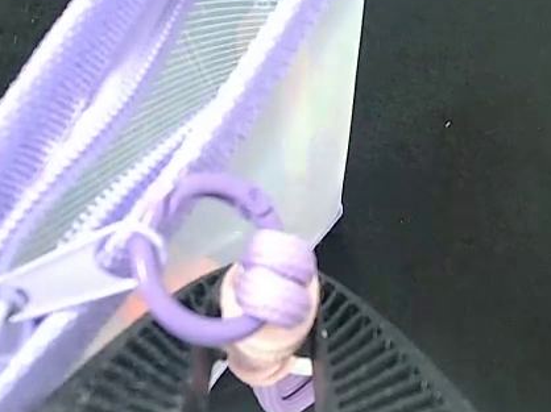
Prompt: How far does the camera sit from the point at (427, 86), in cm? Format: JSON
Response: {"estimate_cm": 34}

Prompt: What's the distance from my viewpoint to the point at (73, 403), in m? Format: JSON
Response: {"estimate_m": 0.09}

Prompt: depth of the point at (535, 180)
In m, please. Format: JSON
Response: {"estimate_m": 0.33}

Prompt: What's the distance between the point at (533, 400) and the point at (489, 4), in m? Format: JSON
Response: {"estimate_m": 0.23}

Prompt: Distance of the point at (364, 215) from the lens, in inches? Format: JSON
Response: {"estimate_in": 13}

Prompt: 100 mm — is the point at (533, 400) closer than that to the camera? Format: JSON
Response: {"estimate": false}

